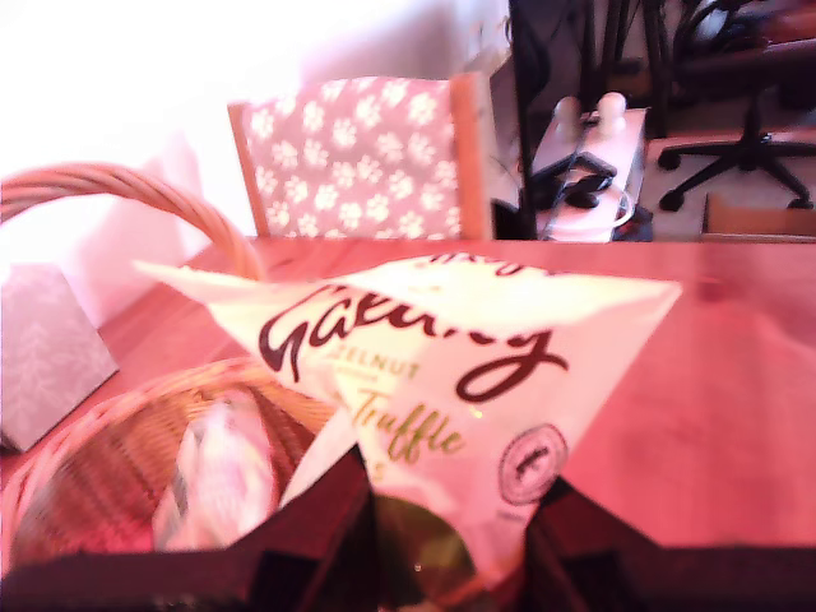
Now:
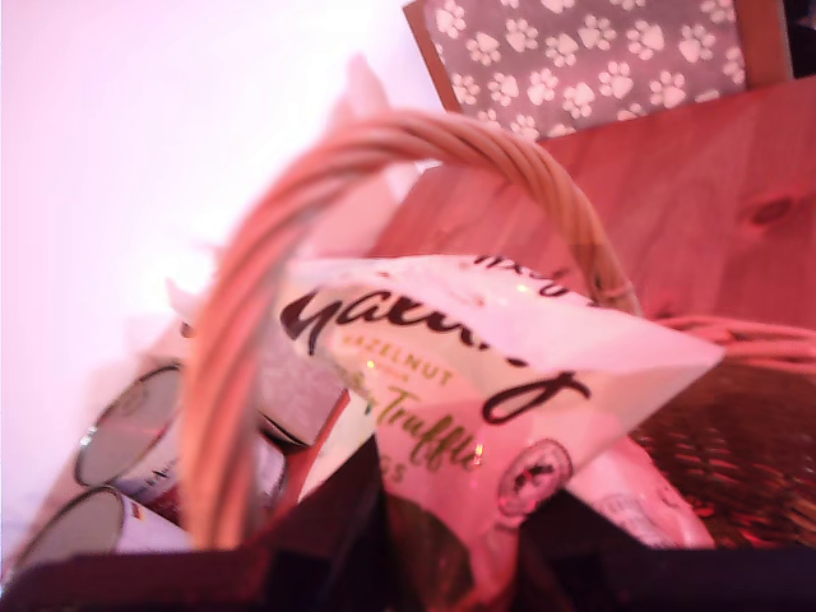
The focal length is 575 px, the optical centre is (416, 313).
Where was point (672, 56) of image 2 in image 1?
[416, 202]
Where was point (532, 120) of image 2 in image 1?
[314, 219]
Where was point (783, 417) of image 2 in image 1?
hidden
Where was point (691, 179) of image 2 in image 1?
hidden
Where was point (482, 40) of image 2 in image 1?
[285, 147]
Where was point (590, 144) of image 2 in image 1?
[352, 250]
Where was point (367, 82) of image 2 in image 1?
[182, 149]
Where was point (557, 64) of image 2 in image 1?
[339, 183]
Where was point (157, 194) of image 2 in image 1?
out of view
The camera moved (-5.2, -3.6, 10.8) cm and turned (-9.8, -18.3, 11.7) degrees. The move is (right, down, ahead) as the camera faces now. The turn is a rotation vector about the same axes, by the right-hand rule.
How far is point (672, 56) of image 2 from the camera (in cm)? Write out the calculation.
In image 1: (416, 202)
Lens distortion: small
Corrected for the turn = (416, 202) rotated by (9.8, 18.3, -11.7) degrees = (574, 70)
Shift in x = 574 − 672 = -98 px
Pixels from centre = 574 − 416 = 158 px
Depth = (focal length × move right − pixels from centre × move ahead) / shift = (575 × (-5.2) − 158 × 10.8) / (-98) = (-2990 − 1706.4) / (-98) = -4696.4 / (-98) = 47.9 cm
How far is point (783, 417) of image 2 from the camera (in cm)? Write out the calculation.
In image 1: hidden, so can't triangulate
Depth by eye ≈ 19.4 cm
